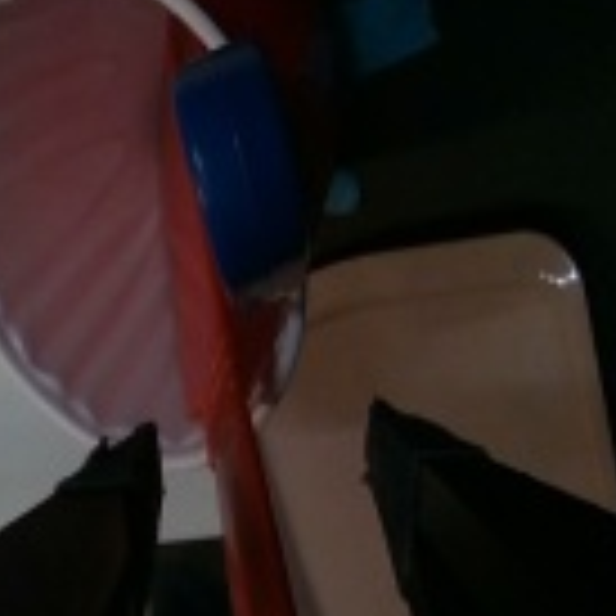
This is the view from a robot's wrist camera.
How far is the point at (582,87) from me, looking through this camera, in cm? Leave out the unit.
22.3

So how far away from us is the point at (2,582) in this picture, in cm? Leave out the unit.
8.1

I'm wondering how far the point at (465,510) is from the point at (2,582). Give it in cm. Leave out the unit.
6.2

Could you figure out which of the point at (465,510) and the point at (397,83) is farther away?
point at (397,83)

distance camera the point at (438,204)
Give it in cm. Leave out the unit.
25.0

